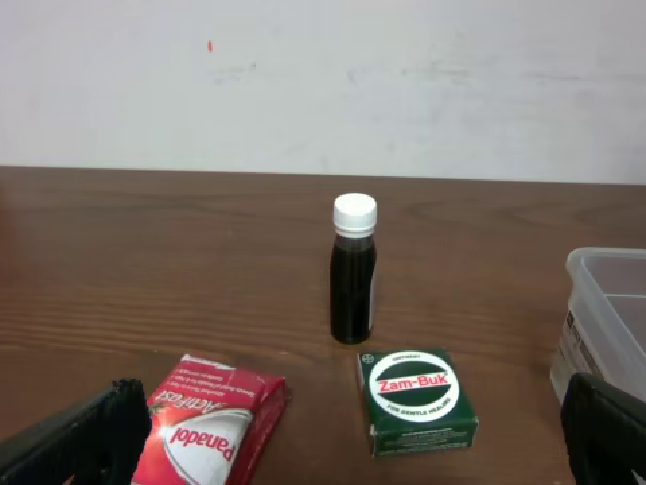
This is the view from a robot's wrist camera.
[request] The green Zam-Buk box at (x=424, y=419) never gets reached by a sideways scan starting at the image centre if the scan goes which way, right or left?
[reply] left
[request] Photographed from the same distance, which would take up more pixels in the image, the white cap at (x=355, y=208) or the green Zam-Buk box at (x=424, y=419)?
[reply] the green Zam-Buk box
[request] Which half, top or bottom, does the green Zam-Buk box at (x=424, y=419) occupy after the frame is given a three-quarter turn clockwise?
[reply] top
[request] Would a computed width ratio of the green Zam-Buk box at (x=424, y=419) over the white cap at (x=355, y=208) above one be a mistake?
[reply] no
